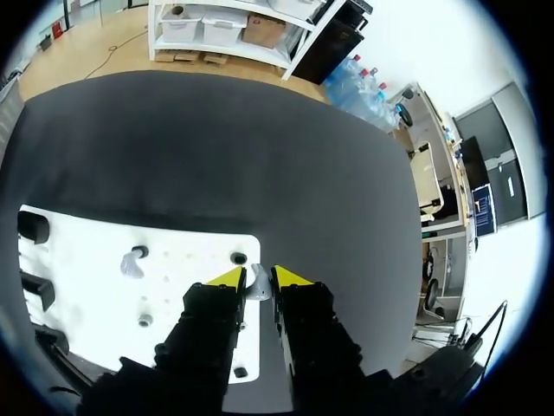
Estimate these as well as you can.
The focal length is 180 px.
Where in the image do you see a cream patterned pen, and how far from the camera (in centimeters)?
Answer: I can't find the cream patterned pen in this picture.
